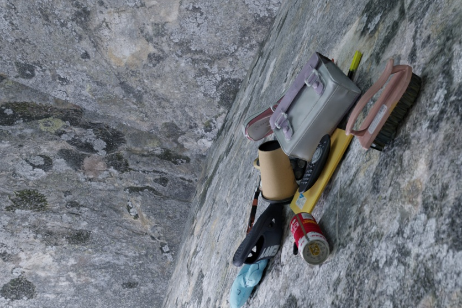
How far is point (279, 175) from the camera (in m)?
1.119
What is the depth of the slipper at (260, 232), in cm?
120.6
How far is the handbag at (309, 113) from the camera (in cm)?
110.8
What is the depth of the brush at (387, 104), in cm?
81.8
